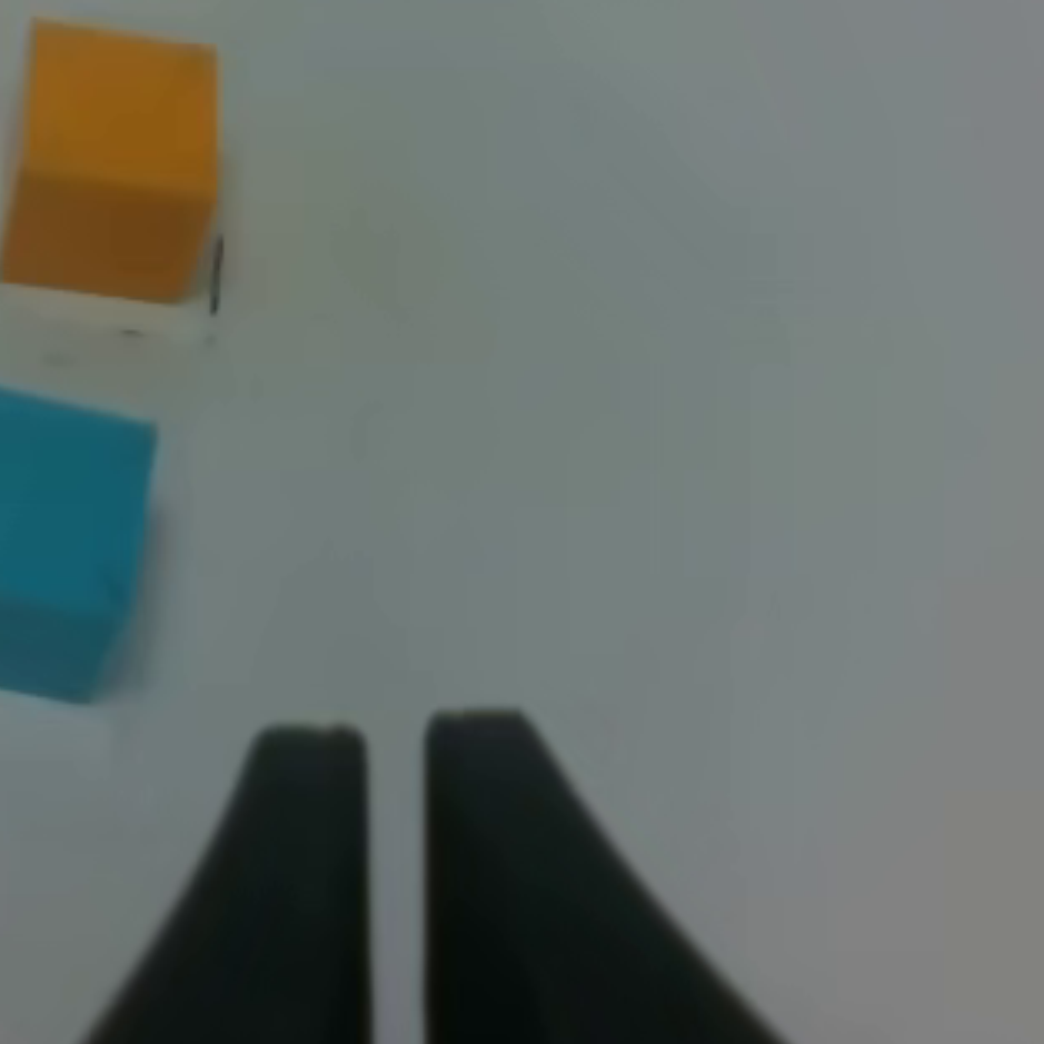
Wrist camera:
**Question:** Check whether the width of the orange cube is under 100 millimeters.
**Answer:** Yep

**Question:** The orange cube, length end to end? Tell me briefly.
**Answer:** Measured along its longest side, the orange cube is about 57 millimeters.

